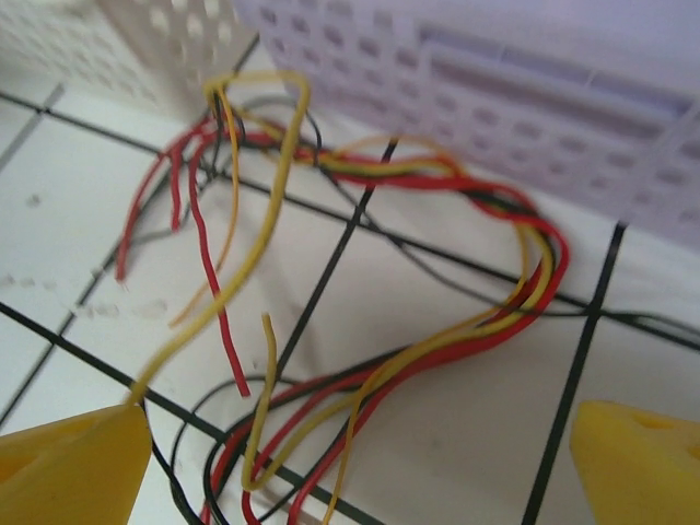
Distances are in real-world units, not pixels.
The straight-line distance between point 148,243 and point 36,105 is 5.1in.
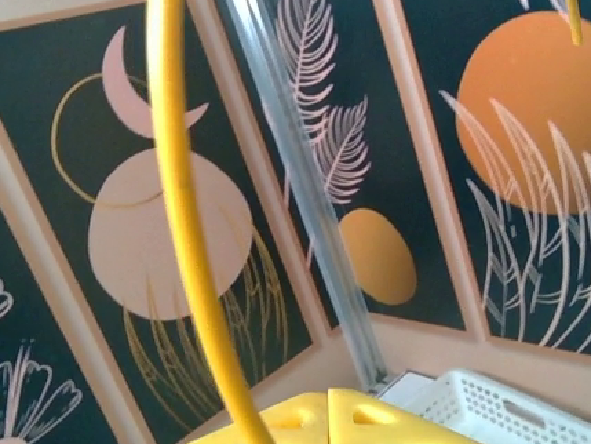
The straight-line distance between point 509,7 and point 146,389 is 26.7in.
